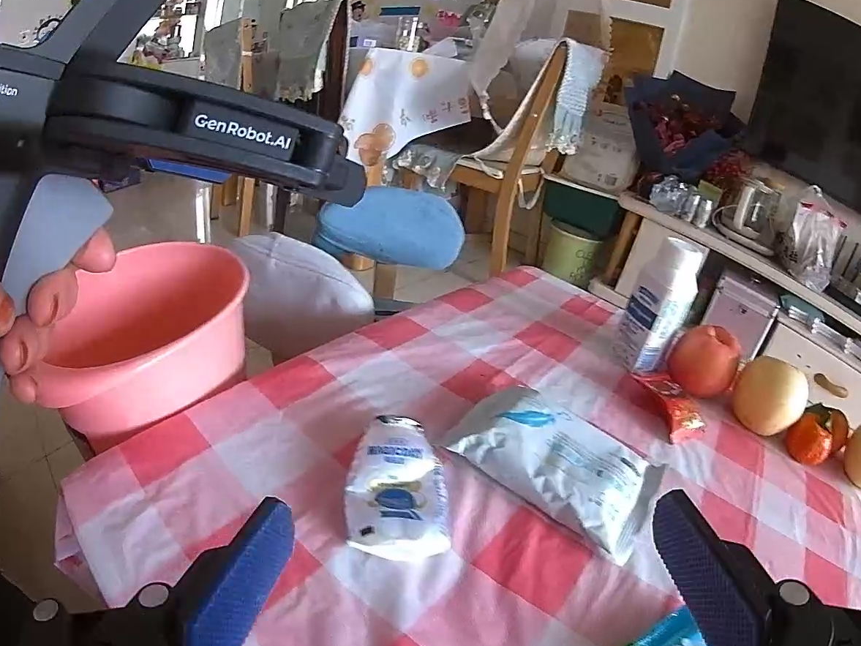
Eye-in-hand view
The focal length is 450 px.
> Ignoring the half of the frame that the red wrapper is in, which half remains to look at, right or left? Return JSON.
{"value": "left"}
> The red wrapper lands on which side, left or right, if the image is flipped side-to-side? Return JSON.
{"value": "left"}
